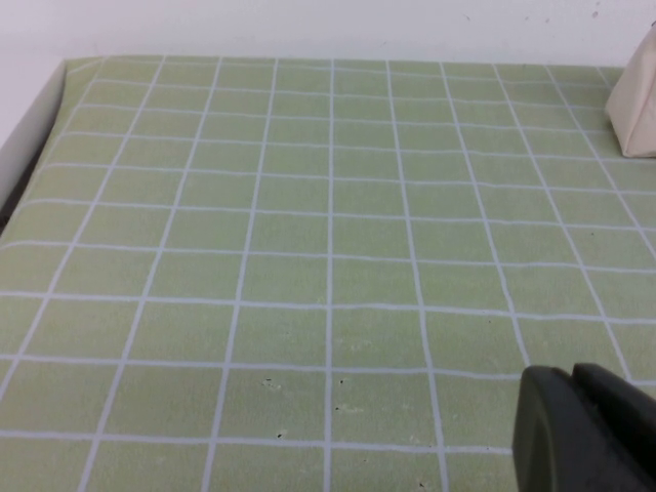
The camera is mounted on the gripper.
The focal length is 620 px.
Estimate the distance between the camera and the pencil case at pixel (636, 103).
approximately 17.5 inches
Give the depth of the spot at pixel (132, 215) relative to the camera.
approximately 15.4 inches
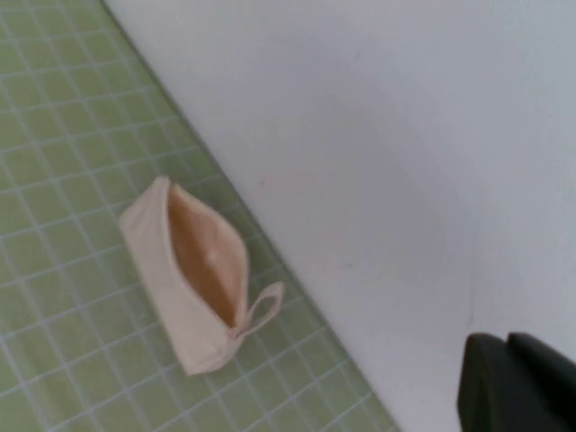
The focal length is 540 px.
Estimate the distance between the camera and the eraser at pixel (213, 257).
approximately 22.4 inches
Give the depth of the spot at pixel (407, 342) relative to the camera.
approximately 23.3 inches
